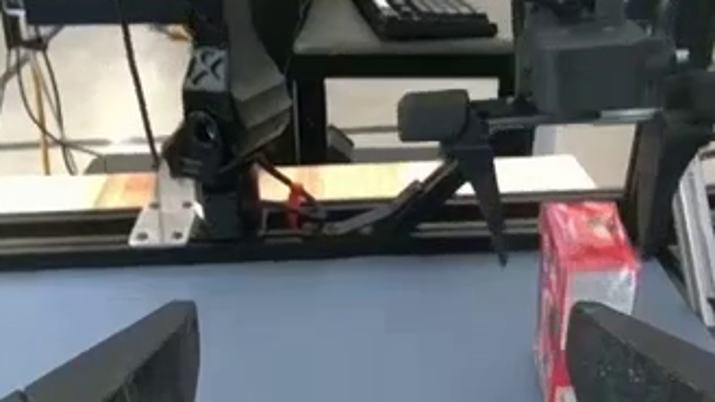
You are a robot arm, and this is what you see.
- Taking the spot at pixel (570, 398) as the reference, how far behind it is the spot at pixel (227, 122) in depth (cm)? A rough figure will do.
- Roughly 11 centimeters.
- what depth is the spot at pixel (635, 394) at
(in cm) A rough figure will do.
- Estimated at 9 centimeters.
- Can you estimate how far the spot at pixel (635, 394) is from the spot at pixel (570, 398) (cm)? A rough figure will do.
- My estimate is 37 centimeters.
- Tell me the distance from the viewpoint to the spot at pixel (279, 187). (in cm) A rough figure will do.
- Roughly 70 centimeters.
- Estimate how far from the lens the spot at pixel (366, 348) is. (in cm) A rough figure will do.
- 50 centimeters or so.
